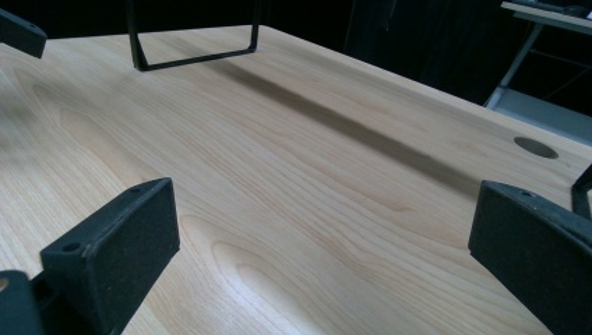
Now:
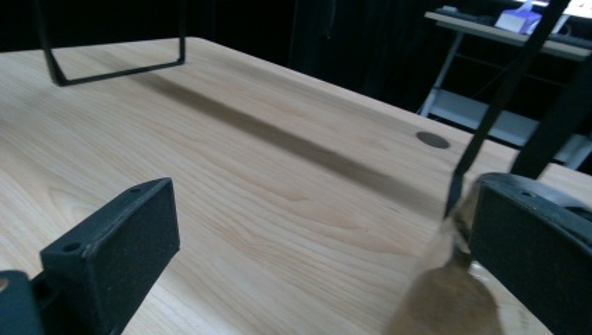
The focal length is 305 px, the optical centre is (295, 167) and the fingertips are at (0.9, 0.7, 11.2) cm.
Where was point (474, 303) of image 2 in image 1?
out of view
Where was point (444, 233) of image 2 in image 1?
out of view
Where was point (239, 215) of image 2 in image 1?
[341, 224]
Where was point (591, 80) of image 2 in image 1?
out of view
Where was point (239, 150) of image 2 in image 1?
[326, 147]
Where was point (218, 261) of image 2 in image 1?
[328, 280]
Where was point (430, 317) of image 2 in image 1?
out of view
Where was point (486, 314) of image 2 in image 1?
out of view
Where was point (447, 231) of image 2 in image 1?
out of view
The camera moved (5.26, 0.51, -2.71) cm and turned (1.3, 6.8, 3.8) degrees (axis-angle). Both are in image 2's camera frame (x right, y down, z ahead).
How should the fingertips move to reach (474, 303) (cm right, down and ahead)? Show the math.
In image 1: out of view, so can't triangulate
Depth by eye ≈ 12.1 cm
Right of the camera = (x − centre x) × depth / focal length = (474 − 295) × 12.1 / 305 = 7.1 cm
Down from the camera = (y − centre y) × depth / focal length = (303 − 167) × 12.1 / 305 = 5.4 cm
Offset = (right, down, depth) − fingertips = (7.1, 5.4, 12.1) − (0.9, 0.7, 11.2) = (6.2, 4.7, 0.9) cm
Would the fingertips close on that exact spot? no
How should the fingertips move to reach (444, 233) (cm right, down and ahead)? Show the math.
In image 1: out of view, so can't triangulate
Depth by eye ≈ 13.5 cm
Right of the camera = (x − centre x) × depth / focal length = (444 − 295) × 13.5 / 305 = 6.6 cm
Down from the camera = (y − centre y) × depth / focal length = (233 − 167) × 13.5 / 305 = 2.9 cm
Offset = (right, down, depth) − fingertips = (6.6, 2.9, 13.5) − (0.9, 0.7, 11.2) = (5.7, 2.2, 2.3) cm
Would the fingertips close on that exact spot? no
